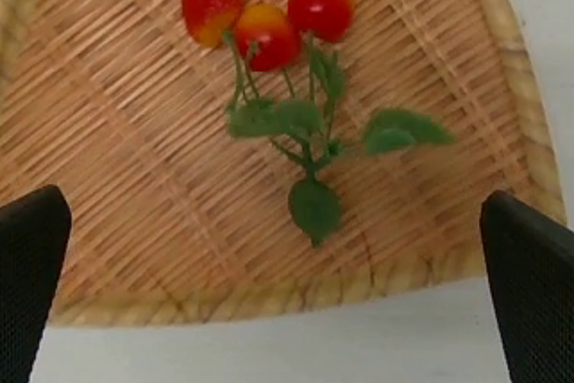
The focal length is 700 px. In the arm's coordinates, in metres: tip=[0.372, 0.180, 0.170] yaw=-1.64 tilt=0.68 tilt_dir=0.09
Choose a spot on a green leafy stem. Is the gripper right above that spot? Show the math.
Green leafy stem: at (312, 133)
Going straight down, the gripper lands at: (333, 94)
Error right in the picture: about -0.009 m
Error up in the picture: about -0.017 m
Picture right, in the arm's axes = (cos(yaw), sin(yaw)) = (cos(-1.64), sin(-1.64)) = (-0.069, -0.998)
Picture up, in the arm's axes = (-sin(yaw), cos(yaw)) = (0.998, -0.069)
Move = error right * picture right + error up * picture up = -0.009 * (-0.069, -0.998) + (-0.017) * (0.998, -0.069) = (-0.016, 0.010) m
New position = tip + move = (0.372, 0.180) + (-0.016, 0.010) = (0.356, 0.190) m
Length of the move = sqrt((-0.016)^2 + 0.010^2) = 0.019 m
Lined up (within 0.02 m)? 0.019 < 0.02, so yes
